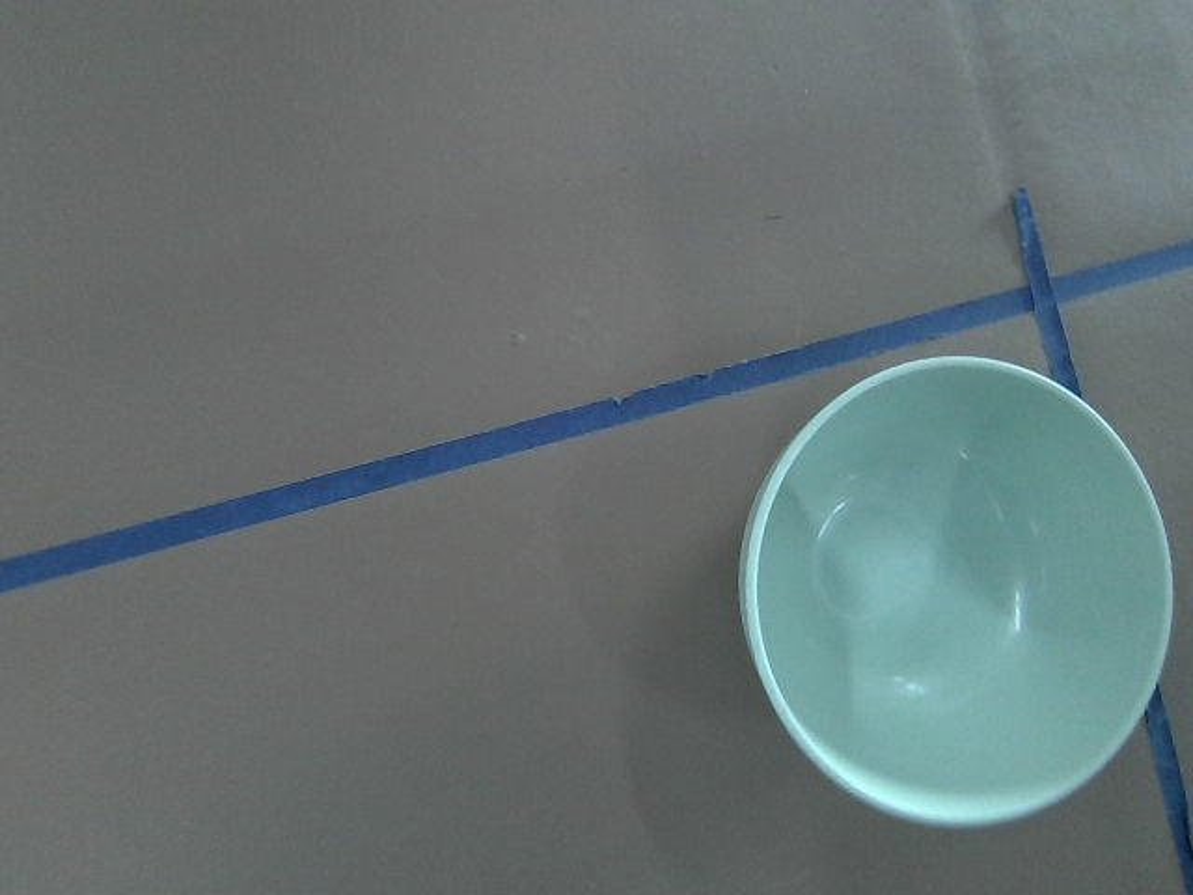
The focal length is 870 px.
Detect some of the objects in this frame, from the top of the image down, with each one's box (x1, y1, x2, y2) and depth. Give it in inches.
- blue tape: [1014, 188, 1193, 895], 12.7 in
- blue tape: [0, 241, 1193, 593], 10.7 in
- light green bowl: [740, 358, 1172, 824], 11.8 in

